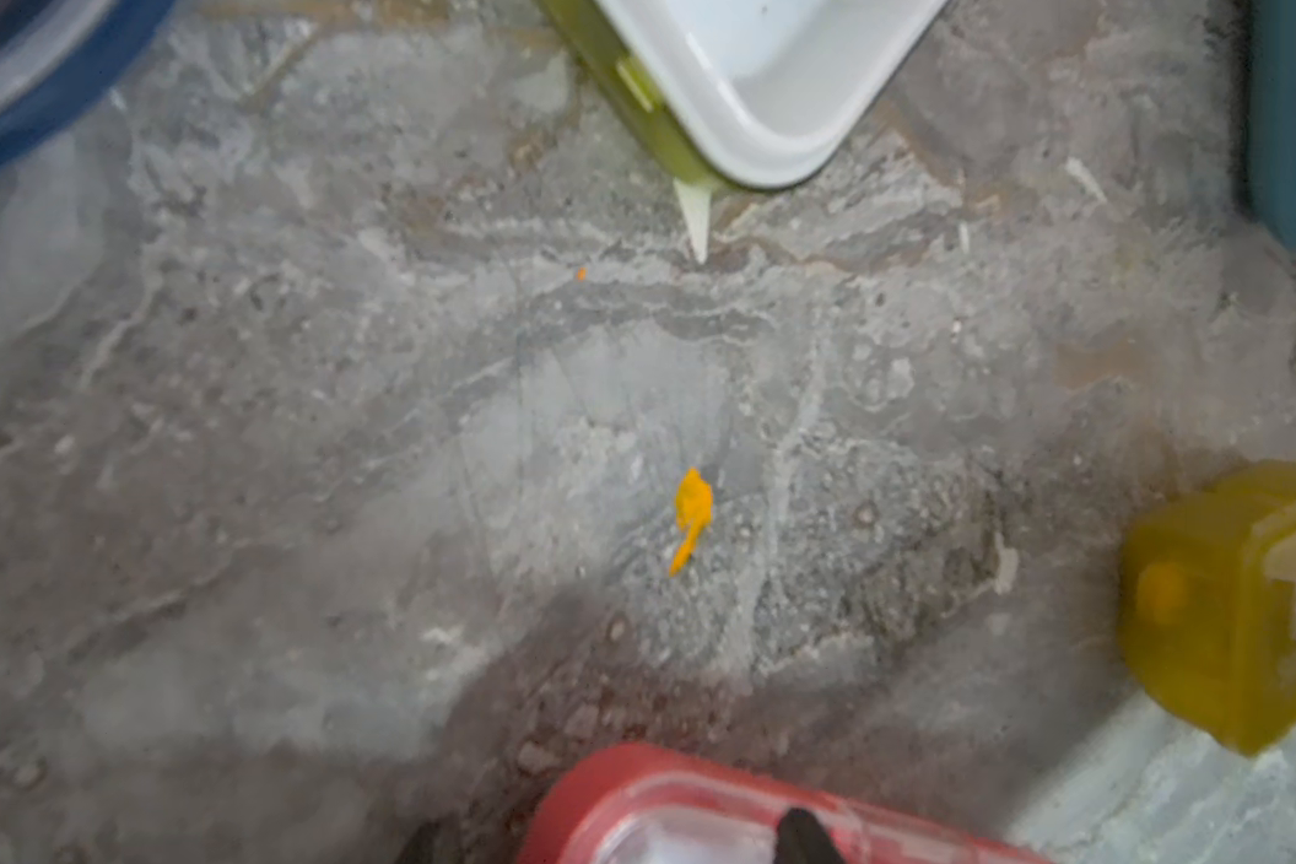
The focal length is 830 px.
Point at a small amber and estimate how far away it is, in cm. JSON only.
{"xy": [1254, 598], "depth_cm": 14.8}
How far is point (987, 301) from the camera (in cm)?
13.6
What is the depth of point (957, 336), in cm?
13.4
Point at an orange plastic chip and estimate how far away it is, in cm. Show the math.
Position in the image: (690, 508)
Edges: (689, 560), (696, 469)
Apparent size = √((696 - 689)² + (560 - 469)²) = 91 px
Real size ≈ 1.2 cm
Depth = focal length × real size / apparent size = 830 × 1.2 / 91 = 10.9 cm
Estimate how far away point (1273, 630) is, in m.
0.15
